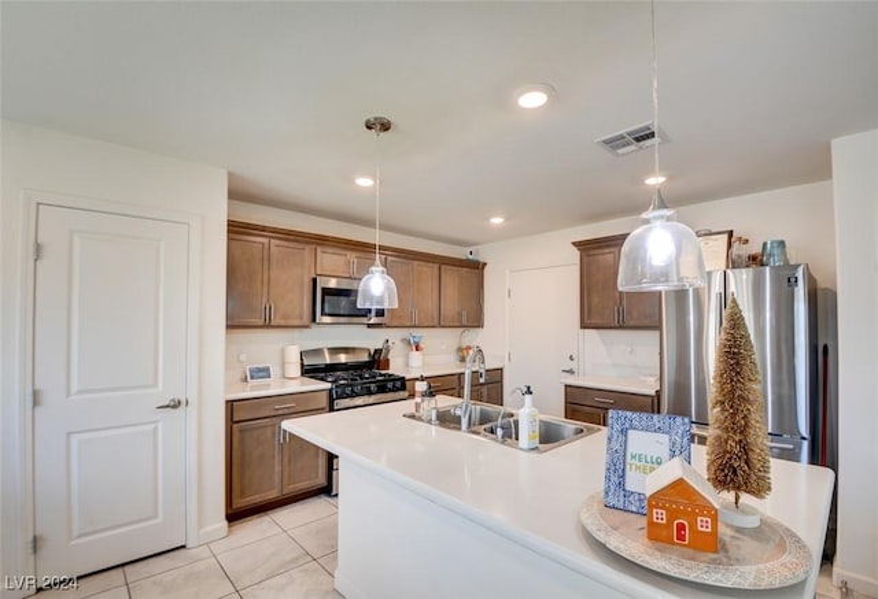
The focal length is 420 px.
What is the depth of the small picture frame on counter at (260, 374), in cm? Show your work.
Opposite edges: (245, 374), (272, 372)
Real size: about 22.9 cm
Apparent size = sqrt((272 - 245)^2 + (374 - 372)^2) = 27 px
Distance = focal length * real size / apparent size = 420 * 22.9 / 27 = 356.2 cm
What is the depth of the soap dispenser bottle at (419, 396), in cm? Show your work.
Opposite edges: (422, 375), (418, 415)
Real size: about 23.8 cm
Apparent size = sqrt((422 - 418)^2 + (415 - 375)^2) = 40 px
Distance = focal length * real size / apparent size = 420 * 23.8 / 40 = 249.9 cm
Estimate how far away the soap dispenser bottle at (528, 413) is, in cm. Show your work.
Opposite edges: (528, 385), (528, 450)
Real size: about 28.3 cm
Apparent size = 450 - 385 = 65 px
Distance = focal length * real size / apparent size = 420 * 28.3 / 65 = 182.9 cm
